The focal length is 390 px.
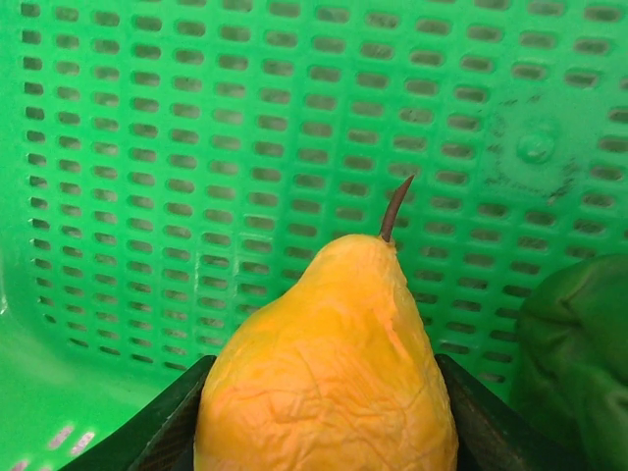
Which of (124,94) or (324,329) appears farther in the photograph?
(124,94)

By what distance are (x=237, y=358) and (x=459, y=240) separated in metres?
0.062

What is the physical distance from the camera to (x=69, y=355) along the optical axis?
0.420 feet

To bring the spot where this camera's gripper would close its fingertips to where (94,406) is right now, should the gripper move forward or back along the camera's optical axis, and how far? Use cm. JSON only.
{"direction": "forward", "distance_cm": 3.7}

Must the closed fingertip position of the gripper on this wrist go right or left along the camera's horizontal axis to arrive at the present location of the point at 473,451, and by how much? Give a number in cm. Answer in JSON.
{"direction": "right", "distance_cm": 2.6}

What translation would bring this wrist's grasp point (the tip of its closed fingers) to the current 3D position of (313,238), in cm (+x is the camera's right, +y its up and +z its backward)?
(-0.3, 3.4, -0.9)

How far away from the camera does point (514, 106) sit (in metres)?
0.089

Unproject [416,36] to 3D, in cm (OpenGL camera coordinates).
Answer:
(2.3, 4.7, -8.9)

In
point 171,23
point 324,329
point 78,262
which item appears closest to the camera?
point 324,329

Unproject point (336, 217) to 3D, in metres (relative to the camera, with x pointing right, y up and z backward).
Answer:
(0.005, 0.005, -0.102)

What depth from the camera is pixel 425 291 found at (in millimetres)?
104

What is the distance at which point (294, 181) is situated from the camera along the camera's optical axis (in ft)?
0.331

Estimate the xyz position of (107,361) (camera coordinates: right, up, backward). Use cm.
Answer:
(-7.0, -4.1, -12.6)

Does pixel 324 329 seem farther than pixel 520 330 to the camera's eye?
No

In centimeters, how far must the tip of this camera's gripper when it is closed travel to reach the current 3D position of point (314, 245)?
3.4

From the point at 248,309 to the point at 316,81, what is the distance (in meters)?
0.065

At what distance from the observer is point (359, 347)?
71mm

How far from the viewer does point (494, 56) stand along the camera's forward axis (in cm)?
8.8

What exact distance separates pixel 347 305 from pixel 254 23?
71 mm

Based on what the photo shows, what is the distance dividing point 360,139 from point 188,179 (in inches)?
1.87

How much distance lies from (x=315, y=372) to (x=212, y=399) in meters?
0.021

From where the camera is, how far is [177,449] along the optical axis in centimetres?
6.8

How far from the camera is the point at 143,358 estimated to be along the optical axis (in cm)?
12.3

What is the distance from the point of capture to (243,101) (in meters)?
0.098

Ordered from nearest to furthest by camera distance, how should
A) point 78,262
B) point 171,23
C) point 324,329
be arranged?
point 324,329, point 171,23, point 78,262

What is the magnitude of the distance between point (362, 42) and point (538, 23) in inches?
1.54

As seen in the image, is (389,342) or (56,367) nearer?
(389,342)
